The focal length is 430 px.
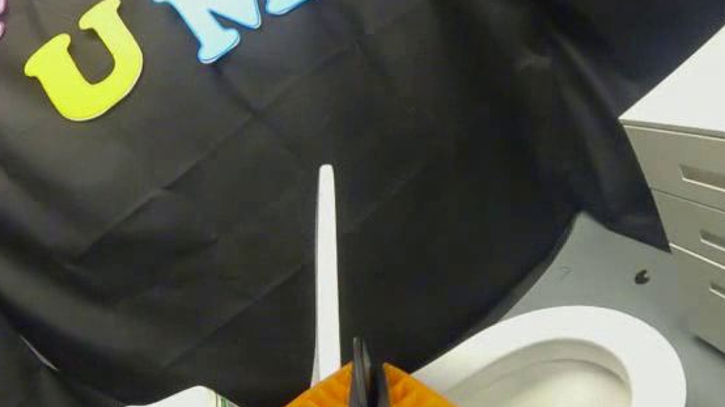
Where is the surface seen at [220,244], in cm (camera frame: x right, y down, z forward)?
(-32.1, 10.7, 93.0)

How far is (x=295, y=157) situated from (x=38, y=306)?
790 millimetres

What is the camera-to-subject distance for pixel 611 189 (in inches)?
43.88

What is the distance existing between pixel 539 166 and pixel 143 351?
1194 millimetres

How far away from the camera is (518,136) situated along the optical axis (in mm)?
1092

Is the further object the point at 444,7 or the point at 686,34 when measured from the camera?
the point at 444,7

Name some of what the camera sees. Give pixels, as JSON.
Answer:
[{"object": "white seat ring", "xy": [654, 381]}, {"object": "uncovered bowl", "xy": [560, 393]}, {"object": "white toilet lid", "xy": [326, 275]}]

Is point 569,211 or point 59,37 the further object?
point 569,211

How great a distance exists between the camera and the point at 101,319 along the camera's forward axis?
0.866m

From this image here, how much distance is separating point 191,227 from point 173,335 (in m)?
0.305

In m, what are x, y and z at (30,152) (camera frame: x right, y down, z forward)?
(-0.822, -0.133, 0.822)

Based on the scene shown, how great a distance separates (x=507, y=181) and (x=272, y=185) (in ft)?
1.987

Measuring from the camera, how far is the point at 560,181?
1.167 m

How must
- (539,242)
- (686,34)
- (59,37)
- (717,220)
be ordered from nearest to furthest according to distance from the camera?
(717,220)
(686,34)
(59,37)
(539,242)

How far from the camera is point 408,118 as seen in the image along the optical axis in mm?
1010

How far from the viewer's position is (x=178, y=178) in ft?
2.987

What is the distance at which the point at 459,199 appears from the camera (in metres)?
1.058

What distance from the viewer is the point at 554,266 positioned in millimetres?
1094
